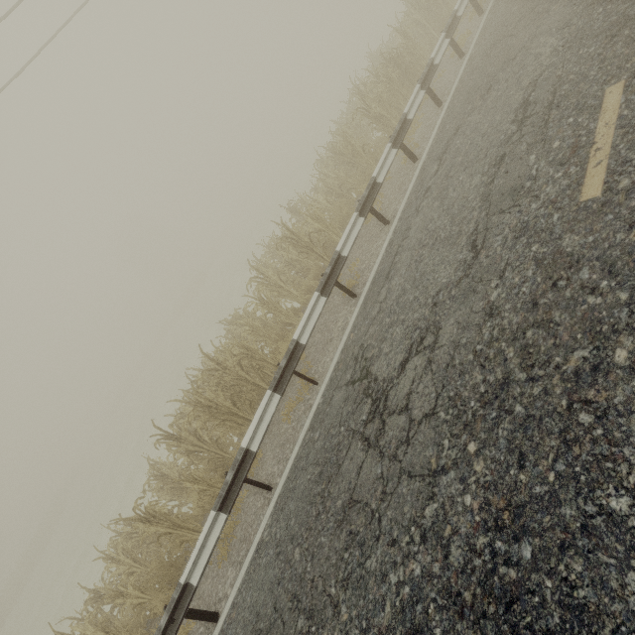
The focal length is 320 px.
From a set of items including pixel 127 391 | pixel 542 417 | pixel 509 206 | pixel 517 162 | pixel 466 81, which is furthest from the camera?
pixel 127 391

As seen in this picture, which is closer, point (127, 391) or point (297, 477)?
point (297, 477)

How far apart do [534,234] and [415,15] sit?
1332 cm

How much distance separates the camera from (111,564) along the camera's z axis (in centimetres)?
711

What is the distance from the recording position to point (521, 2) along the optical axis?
7203 millimetres

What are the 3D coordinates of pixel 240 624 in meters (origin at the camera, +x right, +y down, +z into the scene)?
(-1.04, 4.15, 4.29)

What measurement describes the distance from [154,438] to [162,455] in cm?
539

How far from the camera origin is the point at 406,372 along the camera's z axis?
4117mm

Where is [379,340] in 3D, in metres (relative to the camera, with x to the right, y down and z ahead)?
(0.98, 0.37, 4.99)

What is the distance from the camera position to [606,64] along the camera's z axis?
4.01 meters

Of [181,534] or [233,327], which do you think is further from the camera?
[233,327]

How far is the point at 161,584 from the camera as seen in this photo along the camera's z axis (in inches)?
251

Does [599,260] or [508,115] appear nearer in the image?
[599,260]

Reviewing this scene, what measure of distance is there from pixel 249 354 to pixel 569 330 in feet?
19.5

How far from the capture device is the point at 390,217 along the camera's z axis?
745 cm

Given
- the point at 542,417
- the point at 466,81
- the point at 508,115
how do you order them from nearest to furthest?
the point at 542,417
the point at 508,115
the point at 466,81

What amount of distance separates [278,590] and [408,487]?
7.75 ft

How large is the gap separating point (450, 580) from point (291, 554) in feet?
7.84

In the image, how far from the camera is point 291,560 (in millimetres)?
4109

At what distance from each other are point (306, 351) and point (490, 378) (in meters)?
4.79

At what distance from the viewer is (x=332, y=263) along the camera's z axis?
6270mm
